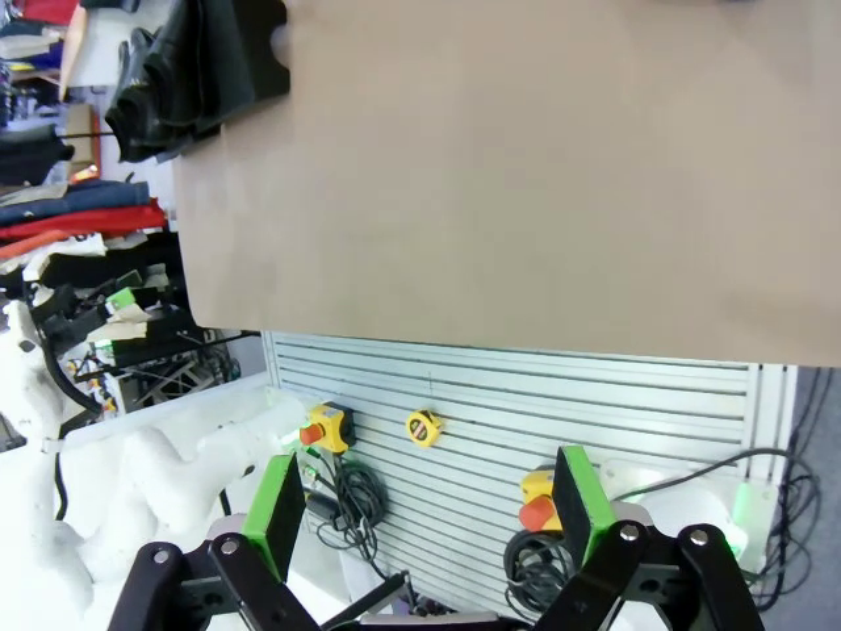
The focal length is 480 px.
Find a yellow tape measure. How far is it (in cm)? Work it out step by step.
Position in the image: (422, 423)
Opposite edges: (410, 415), (435, 440)
Apparent size = sqrt((435 - 410)^2 + (440 - 415)^2) = 35 px
Physical size: about 6.0 cm
Distance = focal length * physical size / apparent size = 480 * 6.0 / 35 = 82.3 cm
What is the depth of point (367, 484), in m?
0.919
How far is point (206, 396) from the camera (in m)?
2.063
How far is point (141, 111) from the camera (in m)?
0.669
